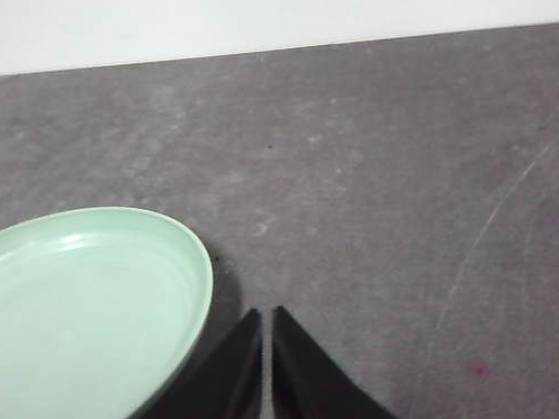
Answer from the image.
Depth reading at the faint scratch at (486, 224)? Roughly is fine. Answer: About 13 inches.
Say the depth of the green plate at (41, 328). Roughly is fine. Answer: About 12 inches.
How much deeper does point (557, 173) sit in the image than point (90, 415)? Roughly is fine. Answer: About 5 inches.
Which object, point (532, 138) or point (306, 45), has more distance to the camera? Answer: Point (306, 45).
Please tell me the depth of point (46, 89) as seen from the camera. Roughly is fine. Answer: About 27 inches.
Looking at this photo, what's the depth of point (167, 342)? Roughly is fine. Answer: About 11 inches.
